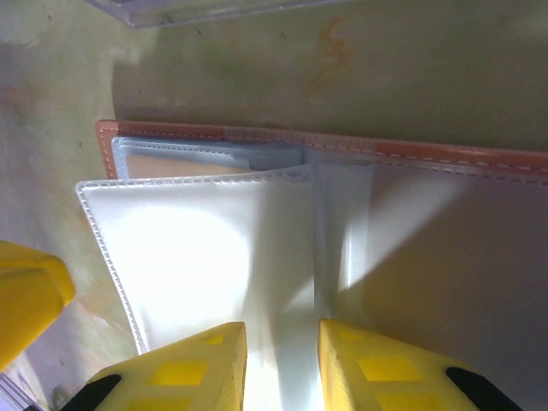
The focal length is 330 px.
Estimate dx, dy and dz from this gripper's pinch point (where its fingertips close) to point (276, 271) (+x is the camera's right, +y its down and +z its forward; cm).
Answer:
(-0.2, -1.8, 0.2)

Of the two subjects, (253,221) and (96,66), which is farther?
(96,66)

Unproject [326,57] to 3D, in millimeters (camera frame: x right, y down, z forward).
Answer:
(11, -33, 73)

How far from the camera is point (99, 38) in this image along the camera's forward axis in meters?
0.112

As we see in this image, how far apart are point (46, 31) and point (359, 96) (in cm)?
12.8

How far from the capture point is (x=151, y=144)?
4.18 inches

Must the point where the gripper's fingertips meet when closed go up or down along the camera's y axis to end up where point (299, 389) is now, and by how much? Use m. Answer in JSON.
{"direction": "down", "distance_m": 0.025}

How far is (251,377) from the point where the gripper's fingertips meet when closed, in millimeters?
37

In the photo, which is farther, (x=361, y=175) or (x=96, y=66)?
(x=96, y=66)

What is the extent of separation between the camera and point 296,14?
0.074m

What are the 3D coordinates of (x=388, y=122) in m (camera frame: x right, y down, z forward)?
(0.024, -0.018, 0.071)

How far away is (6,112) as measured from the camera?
0.171 meters

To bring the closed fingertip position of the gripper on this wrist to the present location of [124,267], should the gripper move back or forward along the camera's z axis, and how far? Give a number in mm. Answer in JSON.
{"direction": "forward", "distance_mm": 30}

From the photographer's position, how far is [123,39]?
0.348ft

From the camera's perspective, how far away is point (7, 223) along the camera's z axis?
0.228 m

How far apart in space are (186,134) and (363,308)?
73mm

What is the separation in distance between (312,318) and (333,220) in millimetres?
33

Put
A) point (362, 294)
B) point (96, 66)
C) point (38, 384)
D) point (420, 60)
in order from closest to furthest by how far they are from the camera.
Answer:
1. point (420, 60)
2. point (362, 294)
3. point (96, 66)
4. point (38, 384)

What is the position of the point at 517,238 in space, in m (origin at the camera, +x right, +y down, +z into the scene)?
(0.047, 0.006, 0.064)

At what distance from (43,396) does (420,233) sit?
44.0cm

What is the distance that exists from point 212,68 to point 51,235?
0.530 ft

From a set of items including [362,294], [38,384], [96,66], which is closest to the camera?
[362,294]

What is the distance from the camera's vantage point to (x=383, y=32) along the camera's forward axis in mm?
66

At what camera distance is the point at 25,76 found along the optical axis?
0.486 feet

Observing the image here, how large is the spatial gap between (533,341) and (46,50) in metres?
0.183

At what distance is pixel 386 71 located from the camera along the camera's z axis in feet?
0.222

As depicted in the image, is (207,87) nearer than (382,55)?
No
